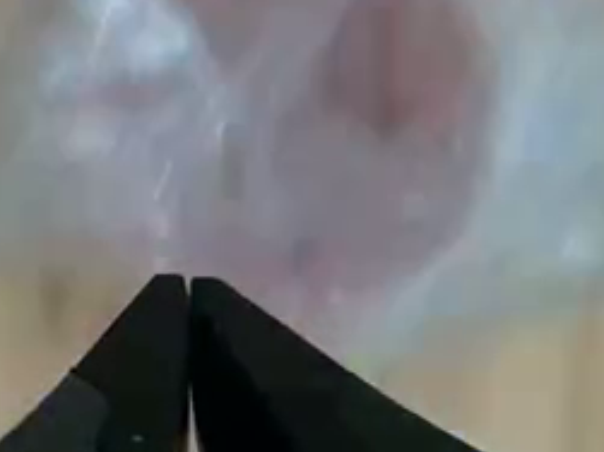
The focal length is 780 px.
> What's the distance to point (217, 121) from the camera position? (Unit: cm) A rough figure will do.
26cm
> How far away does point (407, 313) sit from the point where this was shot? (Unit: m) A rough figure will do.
0.27m
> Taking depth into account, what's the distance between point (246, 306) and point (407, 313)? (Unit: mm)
177mm
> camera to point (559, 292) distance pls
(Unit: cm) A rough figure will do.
28cm
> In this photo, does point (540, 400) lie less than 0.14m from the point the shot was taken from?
no
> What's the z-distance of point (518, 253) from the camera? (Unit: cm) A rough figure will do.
27cm
